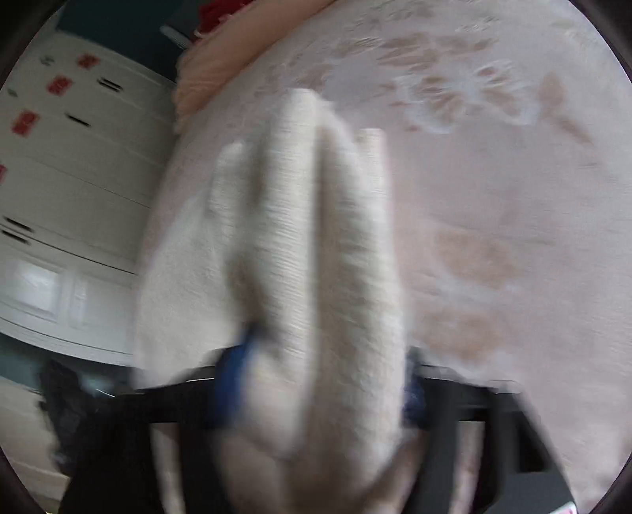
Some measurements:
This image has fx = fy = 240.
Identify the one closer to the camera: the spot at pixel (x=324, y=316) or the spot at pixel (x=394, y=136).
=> Between the spot at pixel (x=324, y=316) and the spot at pixel (x=394, y=136), the one closer to the camera is the spot at pixel (x=324, y=316).
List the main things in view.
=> A cream cloth, a black and blue gripper, a pale floral bed covering, a peach-colored item with something red by it, and white cabinets with red decorations are in view.
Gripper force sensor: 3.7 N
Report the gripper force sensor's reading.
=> 3.7 N
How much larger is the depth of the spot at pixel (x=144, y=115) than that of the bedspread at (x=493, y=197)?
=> The extra depth of the spot at pixel (x=144, y=115) over the bedspread at (x=493, y=197) is 39.9 inches.
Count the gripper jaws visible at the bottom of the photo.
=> Two jaws.
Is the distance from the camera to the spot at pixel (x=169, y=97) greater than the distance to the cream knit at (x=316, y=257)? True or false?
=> true
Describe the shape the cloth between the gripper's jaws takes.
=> It is bunched into tall, upright folds.
